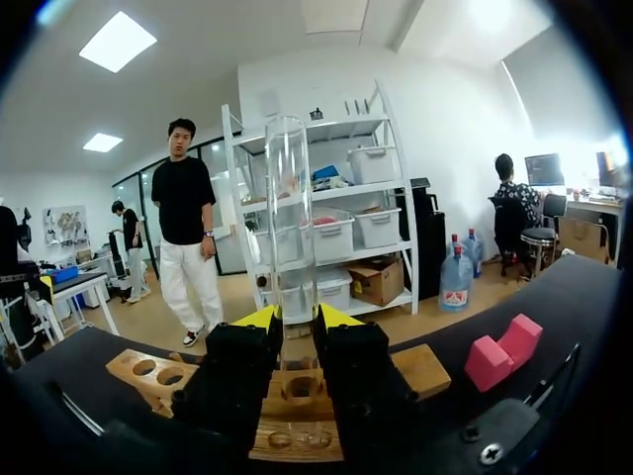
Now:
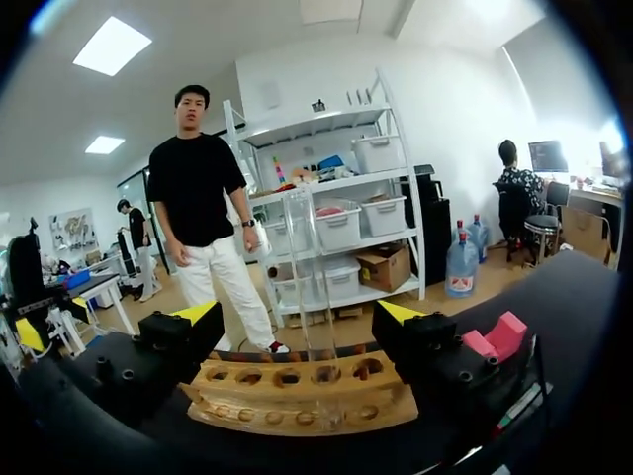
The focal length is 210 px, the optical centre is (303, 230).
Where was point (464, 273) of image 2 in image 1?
[458, 287]
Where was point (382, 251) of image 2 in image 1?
[375, 264]
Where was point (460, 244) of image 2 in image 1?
[455, 258]
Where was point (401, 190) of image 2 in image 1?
[395, 202]
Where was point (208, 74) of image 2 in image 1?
[209, 77]
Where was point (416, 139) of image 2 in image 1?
[413, 152]
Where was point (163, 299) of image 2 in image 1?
[151, 303]
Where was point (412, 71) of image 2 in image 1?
[412, 84]
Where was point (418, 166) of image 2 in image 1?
[414, 179]
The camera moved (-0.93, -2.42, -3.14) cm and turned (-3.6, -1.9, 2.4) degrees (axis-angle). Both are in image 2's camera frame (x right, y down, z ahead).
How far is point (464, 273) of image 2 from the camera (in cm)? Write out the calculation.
In image 1: (458, 287)
Lens distortion: too large to triangulate
Estimated depth ≈ 115.5 cm
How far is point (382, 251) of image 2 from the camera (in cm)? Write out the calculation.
In image 1: (375, 264)
Lens distortion: small
Corrected for the turn = (375, 264) rotated by (3.6, 1.9, -2.4) degrees = (383, 248)
Disparity in y = 248 - 251 = -3 px, too small to triangulate
Estimated depth ≈ 147.7 cm
